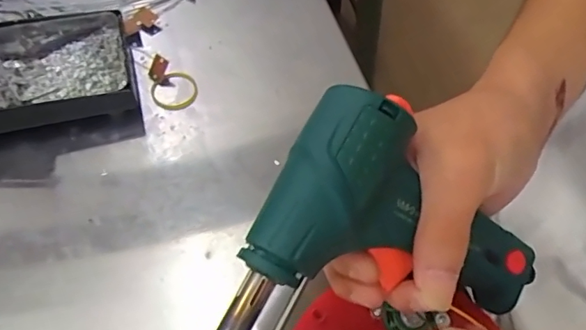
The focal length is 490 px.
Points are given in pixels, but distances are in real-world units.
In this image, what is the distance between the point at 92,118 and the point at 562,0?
318 millimetres

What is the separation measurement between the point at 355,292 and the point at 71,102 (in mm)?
205

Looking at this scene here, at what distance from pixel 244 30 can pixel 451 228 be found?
230 mm

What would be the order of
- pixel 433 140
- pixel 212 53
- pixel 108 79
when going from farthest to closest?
pixel 212 53
pixel 108 79
pixel 433 140

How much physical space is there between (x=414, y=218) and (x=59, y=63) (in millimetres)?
244

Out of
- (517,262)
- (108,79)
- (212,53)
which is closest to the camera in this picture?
(517,262)

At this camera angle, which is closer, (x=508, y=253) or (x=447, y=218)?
(x=447, y=218)

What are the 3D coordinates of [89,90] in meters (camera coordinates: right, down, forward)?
(-0.130, -0.048, 0.311)

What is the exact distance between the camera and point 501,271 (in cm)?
25.1

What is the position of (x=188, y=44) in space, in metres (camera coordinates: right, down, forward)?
(-0.077, -0.089, 0.356)

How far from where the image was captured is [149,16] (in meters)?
0.365

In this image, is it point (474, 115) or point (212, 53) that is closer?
point (474, 115)

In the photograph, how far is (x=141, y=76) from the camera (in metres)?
0.339

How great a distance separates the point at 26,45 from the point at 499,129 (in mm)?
300

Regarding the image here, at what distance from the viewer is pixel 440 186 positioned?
21.4 centimetres

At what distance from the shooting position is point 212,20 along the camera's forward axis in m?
0.370

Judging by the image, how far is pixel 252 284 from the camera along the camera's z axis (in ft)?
0.650

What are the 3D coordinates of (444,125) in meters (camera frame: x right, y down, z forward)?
(0.072, -0.019, 0.233)

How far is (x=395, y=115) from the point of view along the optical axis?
20.5 cm

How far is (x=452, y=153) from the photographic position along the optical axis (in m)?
0.217

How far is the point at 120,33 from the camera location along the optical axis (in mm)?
339

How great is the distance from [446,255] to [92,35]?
27.0 cm

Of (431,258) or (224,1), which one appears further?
(224,1)
